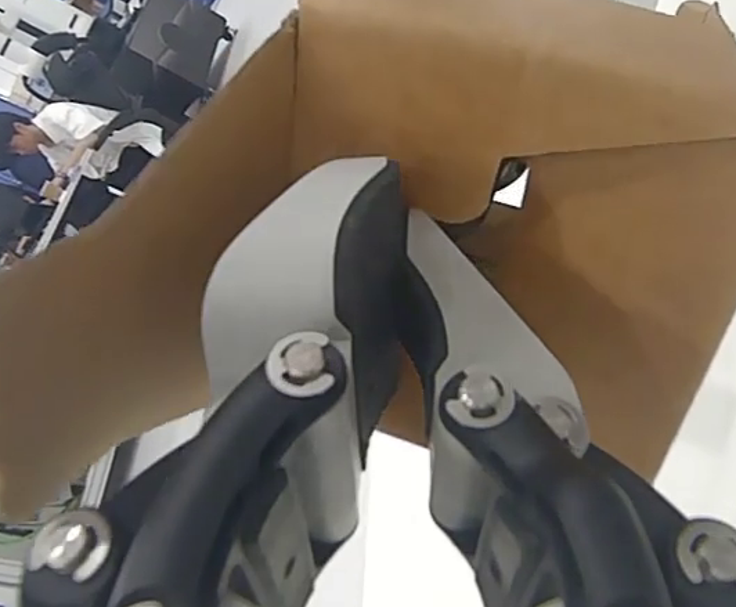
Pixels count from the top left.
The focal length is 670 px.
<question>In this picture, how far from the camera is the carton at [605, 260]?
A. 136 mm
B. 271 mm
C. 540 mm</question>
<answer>A.</answer>
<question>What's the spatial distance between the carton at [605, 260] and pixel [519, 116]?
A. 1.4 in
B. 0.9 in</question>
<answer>A.</answer>
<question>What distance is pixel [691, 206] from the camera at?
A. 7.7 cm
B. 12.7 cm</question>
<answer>B.</answer>
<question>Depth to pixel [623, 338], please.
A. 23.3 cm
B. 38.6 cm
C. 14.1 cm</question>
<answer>C.</answer>
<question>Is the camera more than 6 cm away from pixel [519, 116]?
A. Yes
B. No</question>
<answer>A.</answer>
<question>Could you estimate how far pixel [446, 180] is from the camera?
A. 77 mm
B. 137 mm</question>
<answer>B.</answer>
